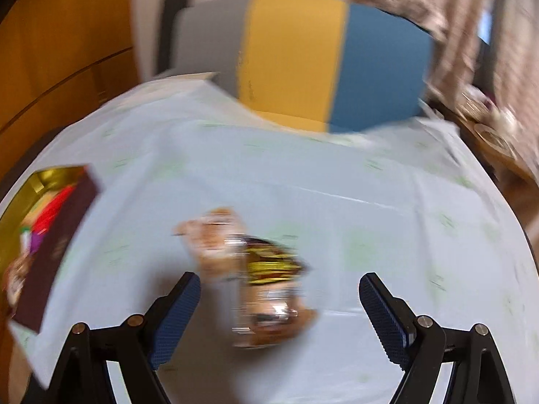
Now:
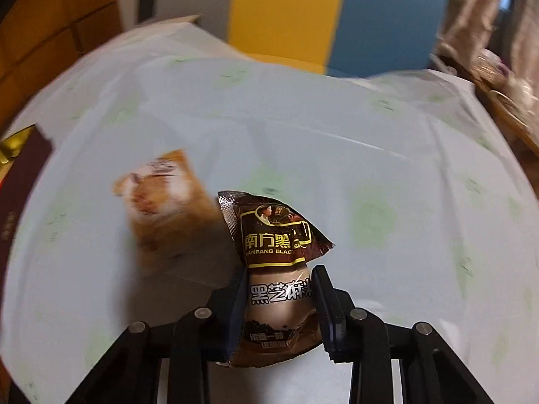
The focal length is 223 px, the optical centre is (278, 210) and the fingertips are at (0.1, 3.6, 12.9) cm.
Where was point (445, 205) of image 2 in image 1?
[420, 239]
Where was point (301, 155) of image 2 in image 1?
[309, 211]
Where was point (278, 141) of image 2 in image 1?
[292, 200]
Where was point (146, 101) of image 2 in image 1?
[186, 162]
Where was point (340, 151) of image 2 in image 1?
[337, 206]
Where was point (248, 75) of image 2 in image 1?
[266, 144]
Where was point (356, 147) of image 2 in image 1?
[350, 202]
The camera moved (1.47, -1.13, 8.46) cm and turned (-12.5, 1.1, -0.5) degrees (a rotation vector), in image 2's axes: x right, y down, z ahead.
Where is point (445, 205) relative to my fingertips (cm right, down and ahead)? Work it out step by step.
In image 1: (420, 239)
Lens distortion: too large to triangulate
Depth by eye ≈ 19.7 cm
Right of the camera ≈ 18.5 cm
Down from the camera ≈ -0.6 cm
From the fingertips = (right, down, depth) − fingertips = (18.5, -0.6, 19.7) − (0.1, 3.6, 12.9) = (18.4, -4.2, 6.8) cm
If I closed now, would that point be between the fingertips? no
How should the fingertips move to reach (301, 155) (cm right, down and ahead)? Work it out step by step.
In image 1: (309, 211)
Lens distortion: small
Corrected for the turn = (309, 211) rotated by (12.5, -1.1, 0.5) degrees = (306, 162)
Shift in y = 162 − 155 = 7 px, too small to triangulate
Depth by eye ≈ 20.5 cm
Right of the camera = (x − centre x) × depth ÷ focal length = (301 − 278) × 20.5 ÷ 223 = 2.1 cm
Down from the camera = (y − centre y) × depth ÷ focal length = (155 − 210) × 20.5 ÷ 223 = -5.1 cm
From the fingertips = (right, down, depth) − fingertips = (2.1, -5.1, 20.5) − (0.1, 3.6, 12.9) = (2.0, -8.7, 7.6) cm
If I closed now, would that point be between the fingertips? no
